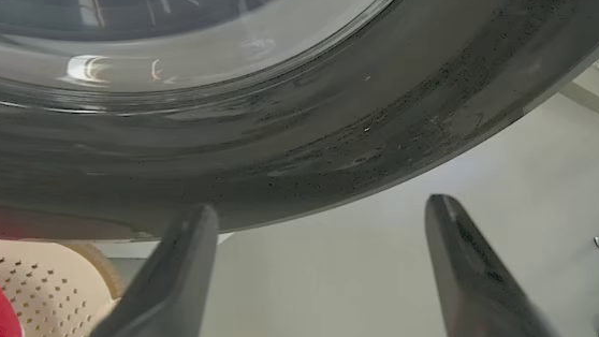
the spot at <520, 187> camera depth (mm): 1268
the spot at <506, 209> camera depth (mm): 1173
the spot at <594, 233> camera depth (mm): 1423
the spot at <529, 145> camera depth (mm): 1435
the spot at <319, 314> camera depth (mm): 688
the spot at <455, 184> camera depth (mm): 1077
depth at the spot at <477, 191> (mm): 1123
